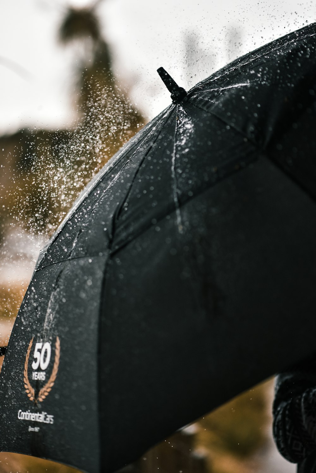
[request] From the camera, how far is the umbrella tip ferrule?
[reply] Approximately 124 cm.
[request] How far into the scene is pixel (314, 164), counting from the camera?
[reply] Approximately 98 cm.
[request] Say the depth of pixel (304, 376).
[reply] Approximately 122 cm.
